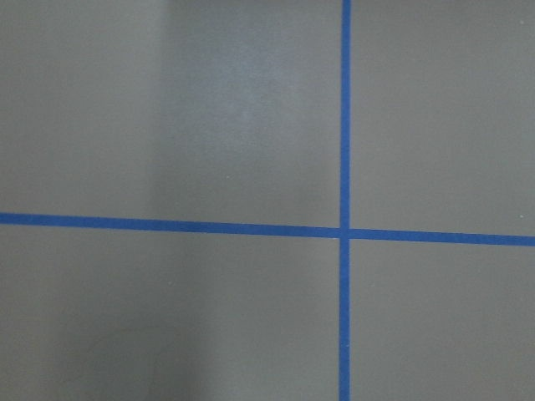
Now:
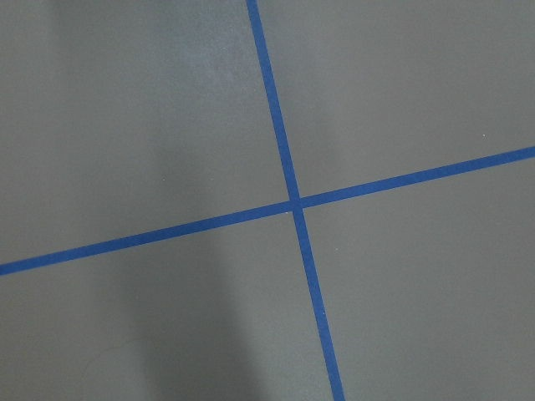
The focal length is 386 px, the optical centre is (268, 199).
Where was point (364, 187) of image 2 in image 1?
[409, 234]
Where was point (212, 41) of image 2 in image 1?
[304, 70]
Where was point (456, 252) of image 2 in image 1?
[480, 316]
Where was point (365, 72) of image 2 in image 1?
[430, 134]
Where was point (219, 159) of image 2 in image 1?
[284, 173]
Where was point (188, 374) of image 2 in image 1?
[200, 375]
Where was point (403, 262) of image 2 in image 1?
[431, 314]
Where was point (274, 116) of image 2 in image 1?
[343, 149]
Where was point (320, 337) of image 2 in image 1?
[339, 368]
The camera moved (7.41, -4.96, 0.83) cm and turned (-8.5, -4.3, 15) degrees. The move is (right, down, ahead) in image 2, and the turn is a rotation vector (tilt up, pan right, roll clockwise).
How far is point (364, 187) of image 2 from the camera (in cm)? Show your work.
Match in image 1: (409, 234)
Lens distortion: small
With the camera's turn undone = (409, 234) rotated by (8.5, 4.3, -15) degrees = (440, 134)
Shift in x = 440 - 364 = 76 px
Pixels from centre = 440 - 268 = 172 px
Depth = (focal length * move right - pixels from centre * move ahead) / shift = (386 * 7.41 - 172 * 0.83) / 76 = (2860.26 - 142.76) / 76 = 2717.5 / 76 = 35.8 cm
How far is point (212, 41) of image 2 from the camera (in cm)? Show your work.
Match in image 1: (304, 70)
Lens distortion: small
With the camera's turn undone = (304, 70) rotated by (8.5, 4.3, -15) degrees = (291, -7)
Shift in x = 291 - 212 = 79 px
Pixels from centre = 291 - 268 = 23 px
Depth = (focal length * move right - pixels from centre * move ahead) / shift = (386 * 7.41 - 23 * 0.83) / 79 = (2860.26 - 19.09) / 79 = 2841.17 / 79 = 36.0 cm
